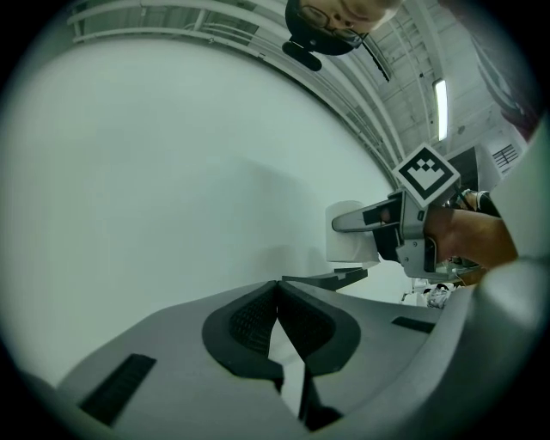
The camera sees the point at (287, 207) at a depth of 31.0cm.
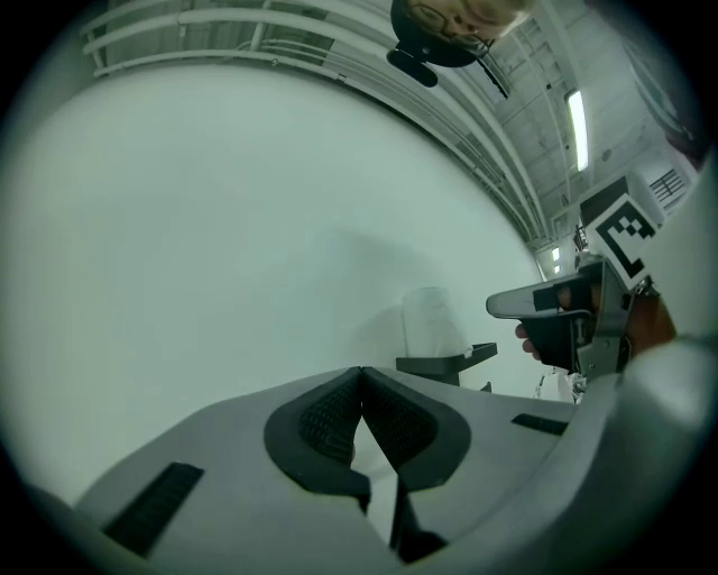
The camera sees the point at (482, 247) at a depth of 69.2cm.
